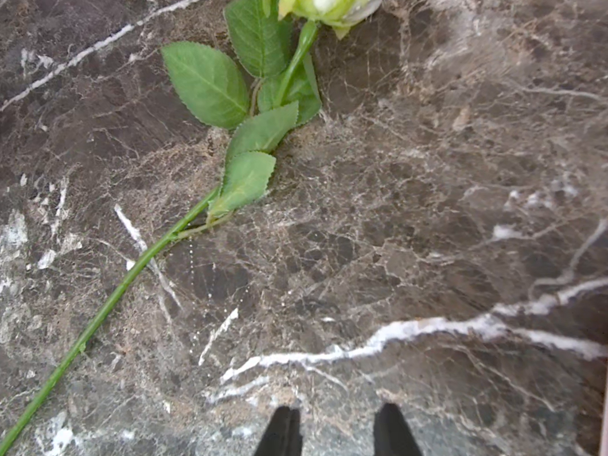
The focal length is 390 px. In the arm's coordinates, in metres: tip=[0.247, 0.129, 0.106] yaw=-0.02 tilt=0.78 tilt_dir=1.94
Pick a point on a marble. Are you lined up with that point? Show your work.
Marble: pixel (599, 127)
Spot straight below the gripper: (402, 373)
Error right in the image ~ 0.093 m
Error up in the image ~ 0.103 m
Image right, in the arm's axes = (cos(yaw), sin(yaw)) = (cos(-0.02), sin(-0.02)) = (1.000, -0.020)
Image up, in the arm's axes = (-sin(yaw), cos(yaw)) = (0.020, 1.000)
Move = error right * image right + error up * image up = 0.093 * (1.000, -0.020) + 0.103 * (0.020, 1.000) = (0.095, 0.101) m
Target = tip + move = (0.247, 0.129) + (0.095, 0.101) = (0.342, 0.230) m
Length of the move = sqrt(0.095**2 + 0.101**2) = 0.139 m
Lined up (within 0.02 m)? 0.139 >= 0.02, so no
